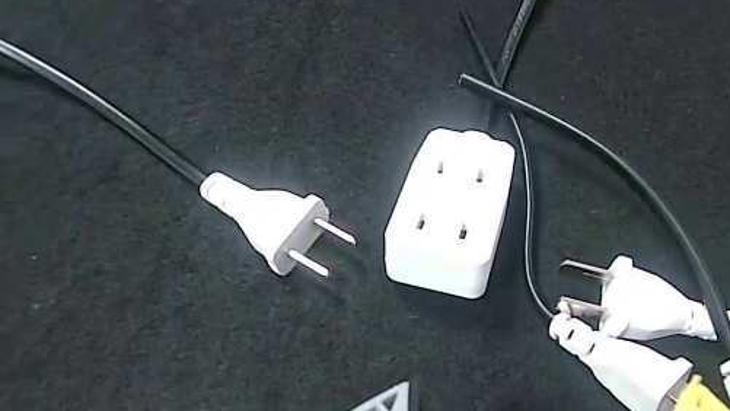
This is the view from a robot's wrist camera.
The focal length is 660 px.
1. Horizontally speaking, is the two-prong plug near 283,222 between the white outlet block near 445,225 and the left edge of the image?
Yes.
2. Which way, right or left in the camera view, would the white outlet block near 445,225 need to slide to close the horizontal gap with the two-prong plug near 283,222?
Left.
